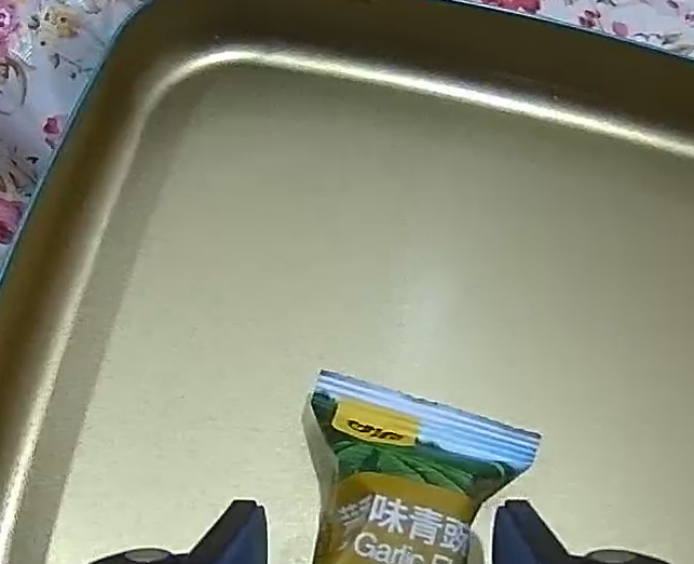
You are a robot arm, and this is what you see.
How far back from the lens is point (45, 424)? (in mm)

191

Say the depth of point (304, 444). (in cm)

19.8

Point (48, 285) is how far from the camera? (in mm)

200

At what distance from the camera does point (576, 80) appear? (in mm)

248

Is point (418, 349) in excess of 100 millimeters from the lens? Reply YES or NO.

YES

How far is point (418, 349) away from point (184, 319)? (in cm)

6.3

